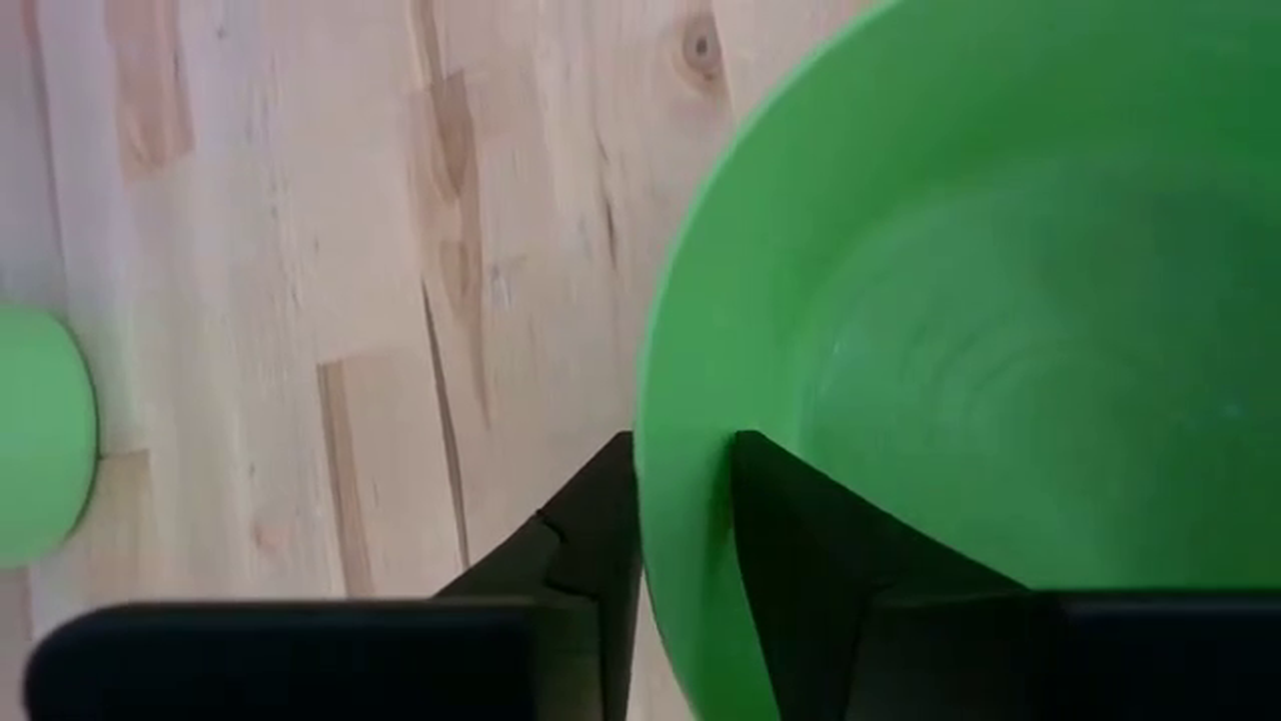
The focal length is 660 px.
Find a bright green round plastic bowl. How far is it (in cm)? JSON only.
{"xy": [47, 393], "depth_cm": 21.7}
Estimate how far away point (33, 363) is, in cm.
21.7
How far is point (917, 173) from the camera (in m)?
0.10
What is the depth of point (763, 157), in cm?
9.5
